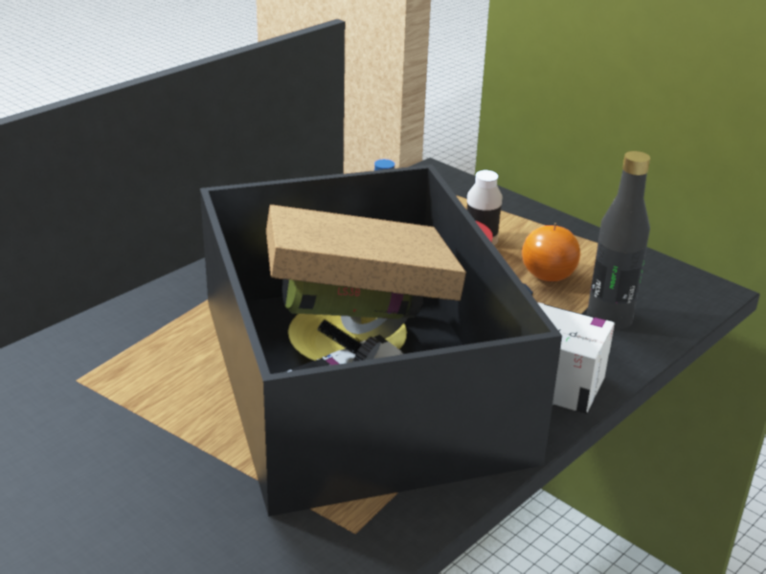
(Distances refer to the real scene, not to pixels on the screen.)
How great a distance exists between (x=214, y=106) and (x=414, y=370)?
816 millimetres

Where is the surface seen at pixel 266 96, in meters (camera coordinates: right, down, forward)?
(-0.193, -0.317, 1.750)

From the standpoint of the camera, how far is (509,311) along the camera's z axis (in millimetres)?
1146

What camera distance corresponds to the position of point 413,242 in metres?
1.191

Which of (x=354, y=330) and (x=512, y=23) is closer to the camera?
(x=354, y=330)

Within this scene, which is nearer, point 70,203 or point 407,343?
point 407,343

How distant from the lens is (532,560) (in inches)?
77.18

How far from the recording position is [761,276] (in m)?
1.597

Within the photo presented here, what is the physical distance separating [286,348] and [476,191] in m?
0.383

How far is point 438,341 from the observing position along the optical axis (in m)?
1.318

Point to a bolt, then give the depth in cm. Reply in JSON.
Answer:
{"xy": [349, 342], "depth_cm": 113.0}

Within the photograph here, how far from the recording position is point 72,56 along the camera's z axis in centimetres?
412.1

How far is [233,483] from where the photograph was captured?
109.5cm

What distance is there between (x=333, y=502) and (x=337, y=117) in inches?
38.65

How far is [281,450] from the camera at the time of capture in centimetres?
101.5

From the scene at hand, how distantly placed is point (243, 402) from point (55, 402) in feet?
0.764

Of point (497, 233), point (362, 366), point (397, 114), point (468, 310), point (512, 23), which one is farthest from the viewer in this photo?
point (397, 114)

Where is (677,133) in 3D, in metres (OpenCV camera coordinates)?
(0.448, -0.234, 1.604)
